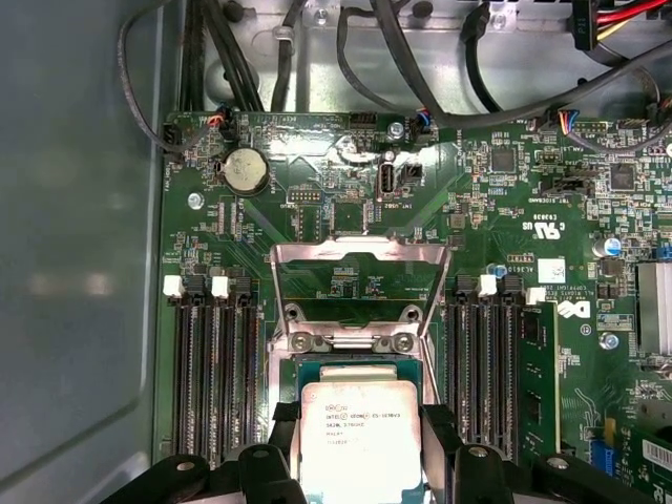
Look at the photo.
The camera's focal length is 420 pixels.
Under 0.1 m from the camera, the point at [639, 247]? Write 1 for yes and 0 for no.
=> 0
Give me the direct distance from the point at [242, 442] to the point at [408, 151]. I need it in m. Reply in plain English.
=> Estimated: 0.155 m.
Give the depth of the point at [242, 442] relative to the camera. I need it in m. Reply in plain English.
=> The depth is 0.186 m.
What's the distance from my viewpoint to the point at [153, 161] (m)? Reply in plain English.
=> The point at [153, 161] sits about 0.191 m away.
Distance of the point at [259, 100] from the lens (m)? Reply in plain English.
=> Approximately 0.213 m.
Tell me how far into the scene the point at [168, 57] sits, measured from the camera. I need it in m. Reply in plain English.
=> That's 0.202 m.
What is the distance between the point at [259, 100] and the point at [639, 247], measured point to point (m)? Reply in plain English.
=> Somewhere around 0.200 m.
